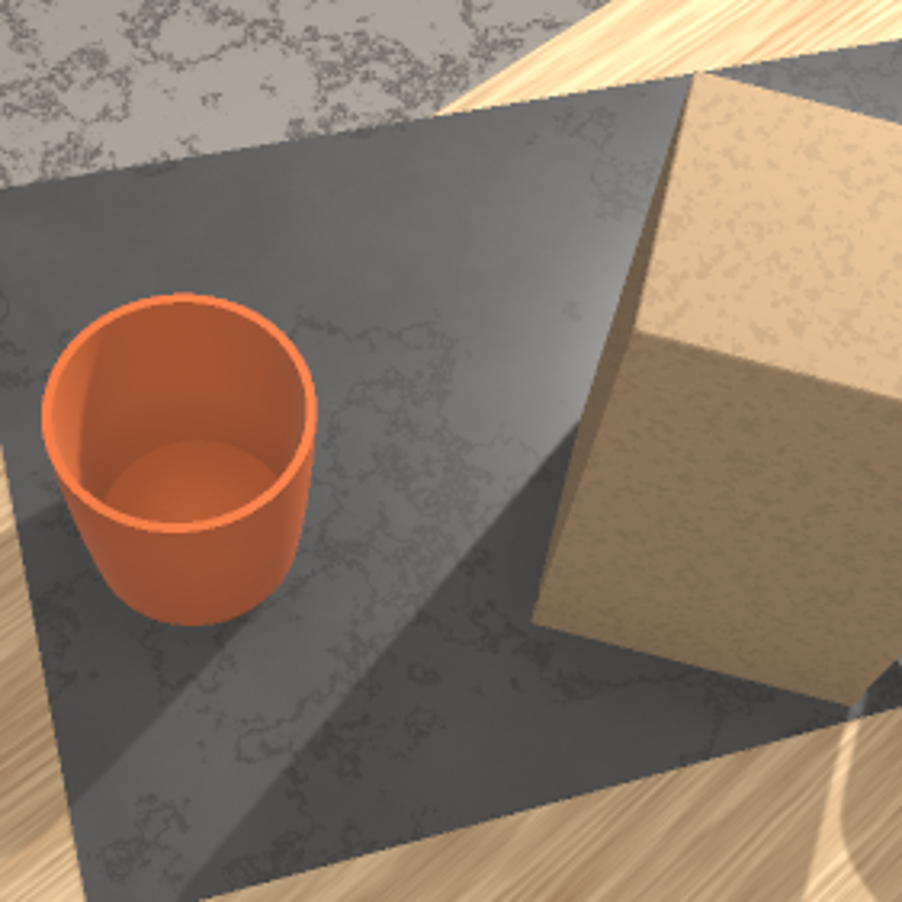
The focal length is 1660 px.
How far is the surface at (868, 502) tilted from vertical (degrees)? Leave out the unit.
0

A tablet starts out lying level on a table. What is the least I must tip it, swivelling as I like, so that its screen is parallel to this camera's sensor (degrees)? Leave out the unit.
27

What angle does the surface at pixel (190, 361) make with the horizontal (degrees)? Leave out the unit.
87

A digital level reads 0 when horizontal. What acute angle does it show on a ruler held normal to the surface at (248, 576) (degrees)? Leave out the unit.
4

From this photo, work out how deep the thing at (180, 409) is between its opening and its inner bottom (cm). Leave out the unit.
10

